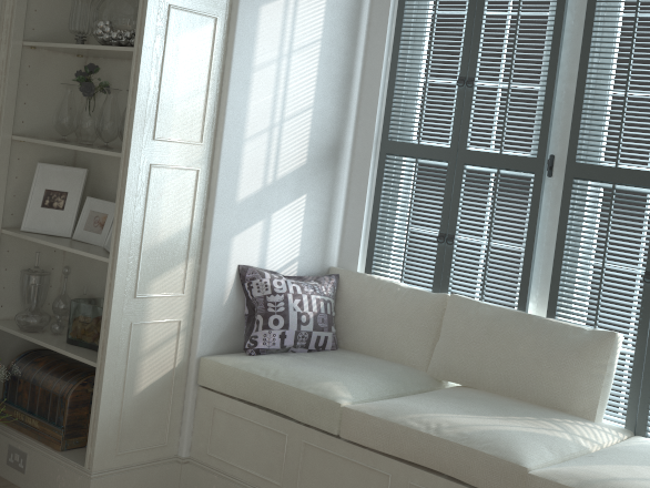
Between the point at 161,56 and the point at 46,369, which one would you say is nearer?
the point at 161,56

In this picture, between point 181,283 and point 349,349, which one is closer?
point 181,283

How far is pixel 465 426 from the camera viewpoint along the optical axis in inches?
131

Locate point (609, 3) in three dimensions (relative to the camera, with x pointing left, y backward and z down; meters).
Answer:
(-1.11, -3.72, -0.94)

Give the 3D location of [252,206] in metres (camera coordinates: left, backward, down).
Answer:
(0.30, -4.16, -0.16)

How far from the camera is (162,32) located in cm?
373

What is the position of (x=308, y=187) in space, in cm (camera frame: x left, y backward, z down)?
(7, -439, -25)

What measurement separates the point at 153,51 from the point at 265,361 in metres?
1.28

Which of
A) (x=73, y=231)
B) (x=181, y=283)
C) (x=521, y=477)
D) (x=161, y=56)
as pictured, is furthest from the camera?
(x=73, y=231)

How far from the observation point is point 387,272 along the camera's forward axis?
439cm

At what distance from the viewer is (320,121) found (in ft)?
14.3

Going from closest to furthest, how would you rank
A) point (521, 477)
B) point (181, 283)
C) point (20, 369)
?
1. point (521, 477)
2. point (181, 283)
3. point (20, 369)

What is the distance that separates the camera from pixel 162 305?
3951 millimetres

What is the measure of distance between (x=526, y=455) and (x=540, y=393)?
60 cm

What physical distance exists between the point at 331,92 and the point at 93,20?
41.4 inches

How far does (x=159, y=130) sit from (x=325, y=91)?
881 millimetres

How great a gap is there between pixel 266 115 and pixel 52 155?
107 centimetres

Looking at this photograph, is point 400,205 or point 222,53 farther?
point 400,205

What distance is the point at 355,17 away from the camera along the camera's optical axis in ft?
14.5

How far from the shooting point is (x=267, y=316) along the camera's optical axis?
412 cm

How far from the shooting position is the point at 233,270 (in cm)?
414

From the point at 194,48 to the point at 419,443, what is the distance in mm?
1734

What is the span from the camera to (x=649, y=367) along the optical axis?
3.55 meters
